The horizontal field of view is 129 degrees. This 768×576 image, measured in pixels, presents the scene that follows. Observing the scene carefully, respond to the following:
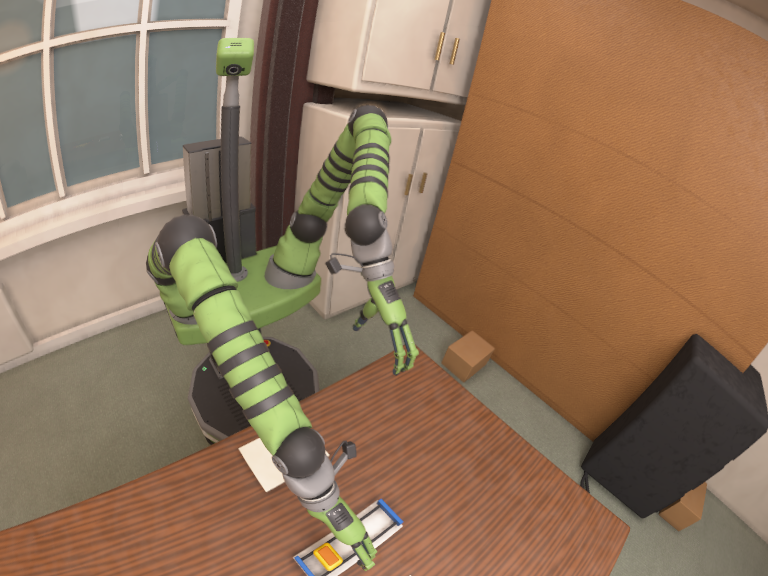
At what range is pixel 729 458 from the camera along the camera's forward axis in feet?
2.817

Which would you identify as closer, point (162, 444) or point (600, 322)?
point (162, 444)

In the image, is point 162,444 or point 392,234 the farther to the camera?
point 392,234

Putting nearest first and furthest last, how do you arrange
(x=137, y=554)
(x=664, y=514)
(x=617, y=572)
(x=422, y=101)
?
(x=137, y=554) < (x=617, y=572) < (x=664, y=514) < (x=422, y=101)

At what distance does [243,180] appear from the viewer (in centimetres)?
101.1

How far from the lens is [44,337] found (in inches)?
55.51

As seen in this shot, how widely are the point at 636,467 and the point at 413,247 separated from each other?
2.031 metres

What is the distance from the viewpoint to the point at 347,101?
1.947 m

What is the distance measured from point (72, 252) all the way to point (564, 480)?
8.181ft

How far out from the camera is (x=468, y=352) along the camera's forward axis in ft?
6.562

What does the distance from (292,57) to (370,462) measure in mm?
1774

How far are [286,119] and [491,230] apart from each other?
4.323 feet

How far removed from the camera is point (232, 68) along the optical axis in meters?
0.637

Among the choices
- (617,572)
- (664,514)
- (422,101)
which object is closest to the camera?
(617,572)

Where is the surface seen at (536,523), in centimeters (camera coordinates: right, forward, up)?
(38.3, 65.4, -59.1)

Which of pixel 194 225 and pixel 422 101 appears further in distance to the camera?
pixel 422 101

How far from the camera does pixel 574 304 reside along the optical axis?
5.418 ft

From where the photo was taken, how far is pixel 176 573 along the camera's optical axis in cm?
42.8

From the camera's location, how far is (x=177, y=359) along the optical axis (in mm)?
1720

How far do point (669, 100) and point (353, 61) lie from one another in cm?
144.6

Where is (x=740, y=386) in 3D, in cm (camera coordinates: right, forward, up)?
(159.7, 87.7, -44.1)

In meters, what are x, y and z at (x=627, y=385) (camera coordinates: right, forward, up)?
(1.344, 1.497, -0.538)

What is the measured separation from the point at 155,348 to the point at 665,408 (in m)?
2.766
